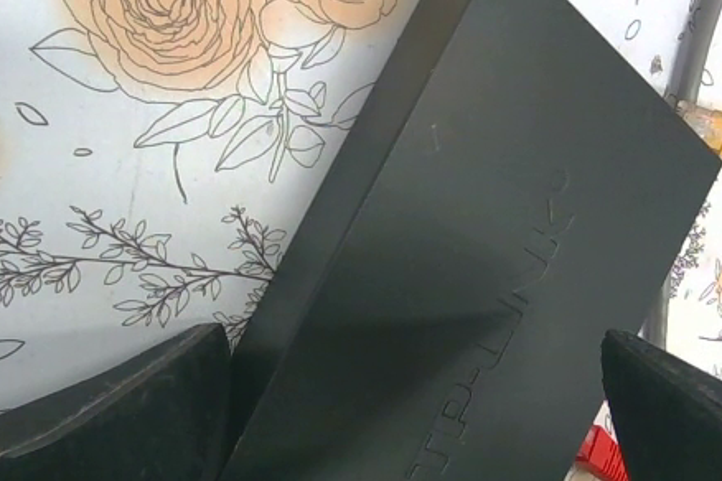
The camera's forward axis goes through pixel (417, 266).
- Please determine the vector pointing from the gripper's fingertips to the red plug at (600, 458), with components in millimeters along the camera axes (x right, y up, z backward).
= (62, -45, -63)
